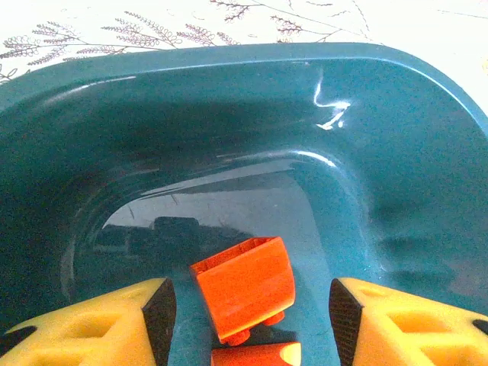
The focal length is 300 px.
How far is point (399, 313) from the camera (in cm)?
6.9
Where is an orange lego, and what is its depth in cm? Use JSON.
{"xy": [285, 354], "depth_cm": 12.1}
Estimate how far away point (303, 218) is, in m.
0.14
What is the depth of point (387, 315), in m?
0.07
